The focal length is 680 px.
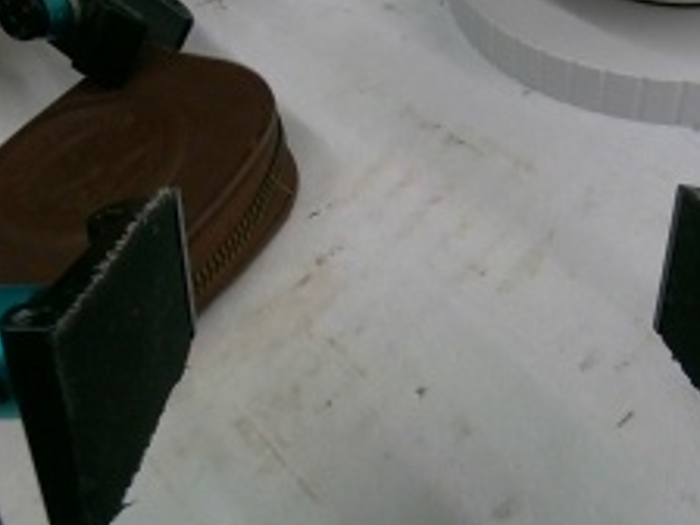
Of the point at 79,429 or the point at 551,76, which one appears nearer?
the point at 79,429

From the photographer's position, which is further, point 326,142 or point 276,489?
point 326,142

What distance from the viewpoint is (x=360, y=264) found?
0.590 ft

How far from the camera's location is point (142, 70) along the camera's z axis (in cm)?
22.0

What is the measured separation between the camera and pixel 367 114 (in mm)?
214

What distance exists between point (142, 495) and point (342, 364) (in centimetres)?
5.4

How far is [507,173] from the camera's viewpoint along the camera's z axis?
18.7cm

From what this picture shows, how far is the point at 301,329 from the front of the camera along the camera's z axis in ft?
0.565

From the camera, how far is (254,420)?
0.525ft

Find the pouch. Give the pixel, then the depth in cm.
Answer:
[101, 182], 19.3 cm

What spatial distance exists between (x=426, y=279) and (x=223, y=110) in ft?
0.254

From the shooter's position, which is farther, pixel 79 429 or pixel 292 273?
pixel 292 273

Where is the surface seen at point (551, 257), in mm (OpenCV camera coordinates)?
(50, -1, 168)

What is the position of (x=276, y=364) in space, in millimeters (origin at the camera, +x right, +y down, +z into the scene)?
(-18, 25, 168)

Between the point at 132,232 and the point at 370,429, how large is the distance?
8.1 cm

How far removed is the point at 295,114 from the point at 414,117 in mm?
40

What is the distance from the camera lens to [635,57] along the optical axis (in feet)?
0.603

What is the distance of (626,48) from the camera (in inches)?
7.35
